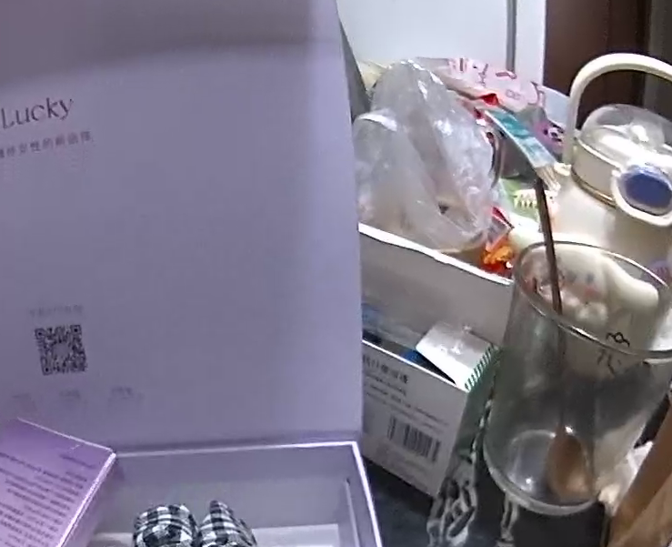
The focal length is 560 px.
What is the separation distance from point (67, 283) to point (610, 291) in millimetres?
254

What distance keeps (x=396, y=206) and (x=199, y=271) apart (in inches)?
5.41

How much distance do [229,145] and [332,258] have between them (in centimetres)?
5.2

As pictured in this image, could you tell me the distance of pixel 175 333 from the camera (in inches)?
7.60

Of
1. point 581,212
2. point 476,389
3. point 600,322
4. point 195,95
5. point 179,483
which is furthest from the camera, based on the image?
point 581,212

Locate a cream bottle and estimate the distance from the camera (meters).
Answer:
[636,180], 0.262 meters

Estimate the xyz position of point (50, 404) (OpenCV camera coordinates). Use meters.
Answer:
(-0.109, 0.047, 0.189)

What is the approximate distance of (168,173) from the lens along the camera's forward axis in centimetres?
18.4

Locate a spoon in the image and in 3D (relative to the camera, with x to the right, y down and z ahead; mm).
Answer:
[569, 466], at (115, 82, 239)

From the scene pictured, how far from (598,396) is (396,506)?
0.110m

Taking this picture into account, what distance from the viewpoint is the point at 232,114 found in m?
0.185

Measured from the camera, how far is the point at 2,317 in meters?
0.182

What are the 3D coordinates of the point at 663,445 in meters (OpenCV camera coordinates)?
(0.132, 0.055, 0.186)

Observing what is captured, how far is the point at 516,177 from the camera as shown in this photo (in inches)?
21.44

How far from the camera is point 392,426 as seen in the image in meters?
0.252

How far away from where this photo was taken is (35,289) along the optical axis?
182 mm

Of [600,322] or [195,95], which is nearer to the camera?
[195,95]

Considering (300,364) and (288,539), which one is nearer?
(300,364)

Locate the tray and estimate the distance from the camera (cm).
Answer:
[368,526], 18.0 cm

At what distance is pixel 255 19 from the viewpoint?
7.18 inches
